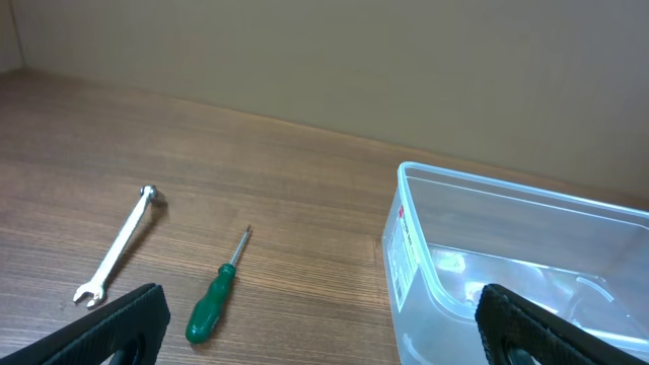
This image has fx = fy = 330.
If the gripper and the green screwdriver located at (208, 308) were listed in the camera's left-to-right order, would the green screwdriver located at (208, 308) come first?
yes
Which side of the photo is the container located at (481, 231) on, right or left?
right
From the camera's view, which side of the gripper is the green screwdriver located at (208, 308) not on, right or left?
right
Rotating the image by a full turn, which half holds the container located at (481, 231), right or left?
right
